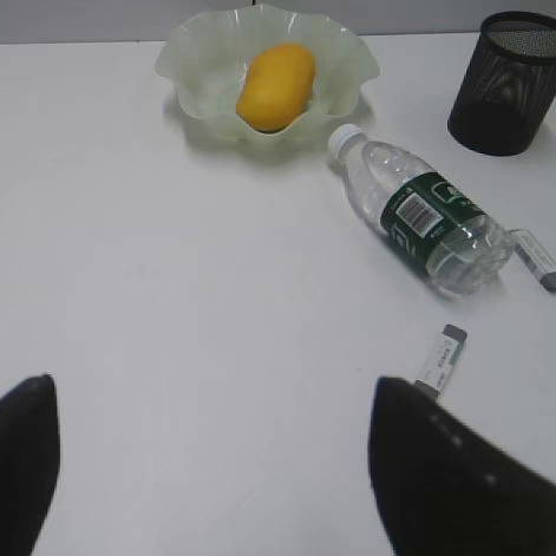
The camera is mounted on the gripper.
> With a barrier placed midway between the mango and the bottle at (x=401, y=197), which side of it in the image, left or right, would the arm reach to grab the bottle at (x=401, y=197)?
right
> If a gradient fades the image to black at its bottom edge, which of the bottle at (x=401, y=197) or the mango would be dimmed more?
the bottle
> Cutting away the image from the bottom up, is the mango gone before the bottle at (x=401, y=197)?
no
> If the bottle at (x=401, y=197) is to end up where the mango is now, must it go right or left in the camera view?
left
